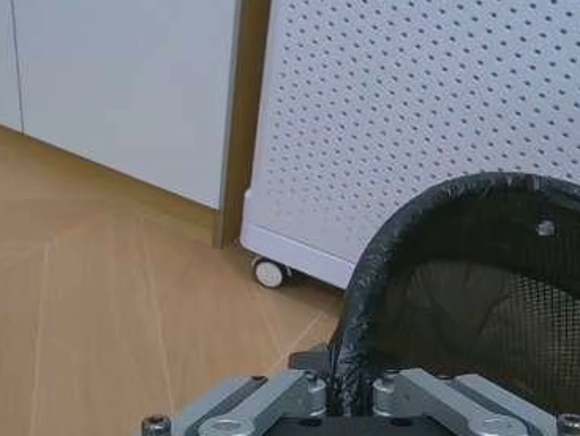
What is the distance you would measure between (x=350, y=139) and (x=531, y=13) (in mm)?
227

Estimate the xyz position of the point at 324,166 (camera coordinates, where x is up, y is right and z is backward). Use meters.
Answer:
(0.061, 0.043, -0.665)

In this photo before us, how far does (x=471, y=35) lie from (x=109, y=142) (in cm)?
55.9

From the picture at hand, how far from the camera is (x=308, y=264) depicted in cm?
69.2

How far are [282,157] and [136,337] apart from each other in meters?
0.27

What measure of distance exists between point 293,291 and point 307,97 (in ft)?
0.77

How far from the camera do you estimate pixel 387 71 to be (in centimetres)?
58.6

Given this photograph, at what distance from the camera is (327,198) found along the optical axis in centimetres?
68.5

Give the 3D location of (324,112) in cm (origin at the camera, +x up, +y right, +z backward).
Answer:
(12.0, 4.1, -63.4)

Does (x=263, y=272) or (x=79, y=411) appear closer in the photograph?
(x=79, y=411)

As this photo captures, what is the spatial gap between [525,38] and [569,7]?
0.04m

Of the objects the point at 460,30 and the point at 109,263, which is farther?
the point at 109,263

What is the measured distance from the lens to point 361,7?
0.56m

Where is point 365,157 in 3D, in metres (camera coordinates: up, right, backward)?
(0.070, 0.089, -0.642)

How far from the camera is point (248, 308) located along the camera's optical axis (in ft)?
2.13

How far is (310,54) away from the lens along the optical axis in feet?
2.02

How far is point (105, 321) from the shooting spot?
1.975 ft

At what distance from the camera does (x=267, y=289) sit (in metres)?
0.68

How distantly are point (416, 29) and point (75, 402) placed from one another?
0.49m

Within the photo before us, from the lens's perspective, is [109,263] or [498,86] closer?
[498,86]

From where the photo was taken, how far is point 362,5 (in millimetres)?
562
